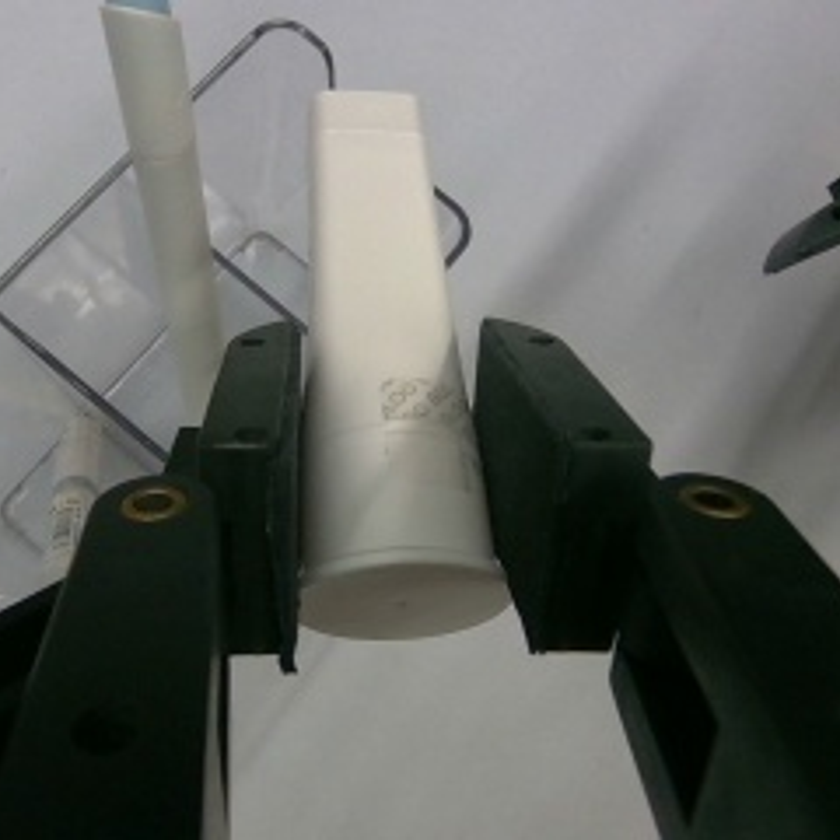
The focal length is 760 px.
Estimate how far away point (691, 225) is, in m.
0.279
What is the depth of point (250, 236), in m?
0.256
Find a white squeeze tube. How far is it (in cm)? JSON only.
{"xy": [173, 183], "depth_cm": 14.3}
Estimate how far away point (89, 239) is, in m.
0.155
